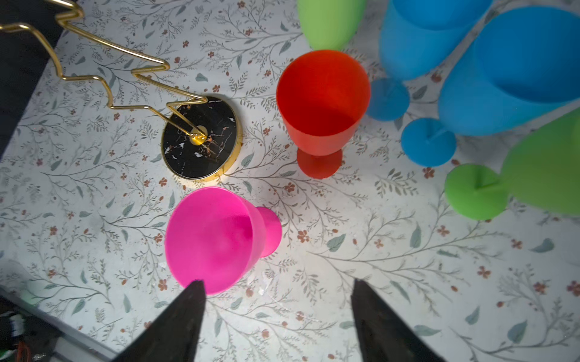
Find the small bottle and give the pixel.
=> I'd need a view that shows the small bottle, and this one doesn't.
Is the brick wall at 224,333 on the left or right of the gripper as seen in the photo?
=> This image doesn't seem to have a brick wall in it.
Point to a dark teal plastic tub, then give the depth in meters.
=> I don't see any dark teal plastic tub in this image.
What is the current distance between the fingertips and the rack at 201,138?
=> Looks like 0.328 m.
